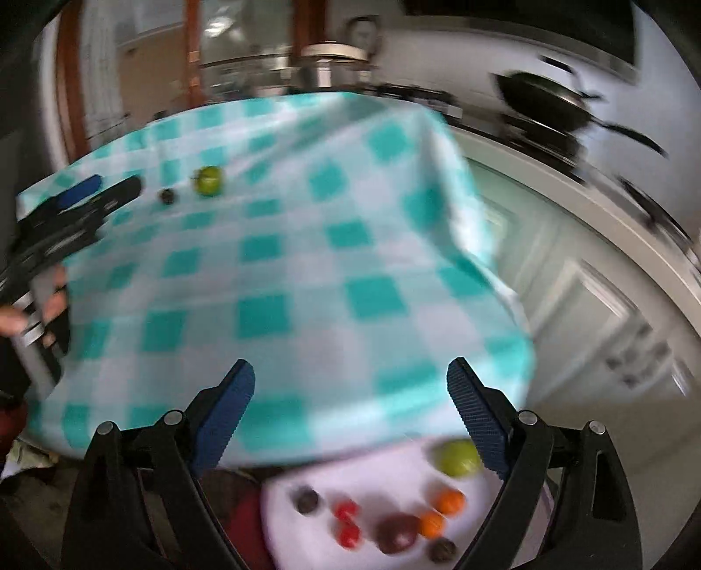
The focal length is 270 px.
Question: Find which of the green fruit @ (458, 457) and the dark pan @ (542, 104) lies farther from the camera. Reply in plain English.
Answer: The more distant is the dark pan.

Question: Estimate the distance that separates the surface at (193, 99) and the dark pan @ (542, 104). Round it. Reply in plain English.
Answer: It's about 157 centimetres.

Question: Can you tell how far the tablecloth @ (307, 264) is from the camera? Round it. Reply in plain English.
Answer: Roughly 30 centimetres from the viewpoint.

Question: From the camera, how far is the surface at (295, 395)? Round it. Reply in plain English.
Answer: Close to 19 centimetres.

